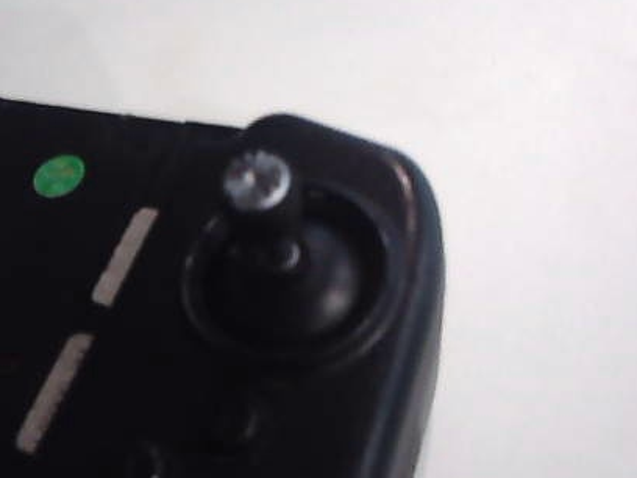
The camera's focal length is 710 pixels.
Question: Range to the white table at (562,149)?
Answer: 5.8 in

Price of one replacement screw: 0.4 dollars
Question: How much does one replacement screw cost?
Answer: One replacement screw costs 0.4 dollars.

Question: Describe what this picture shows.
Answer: It is a blurry close-up of the corner of a black controller with a small thumbstick, against a plain white background.

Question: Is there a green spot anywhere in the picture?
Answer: Yes, there is a green spot near the left edge.

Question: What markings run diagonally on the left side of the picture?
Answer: There are two pale grey strips in a line with a gap between them.

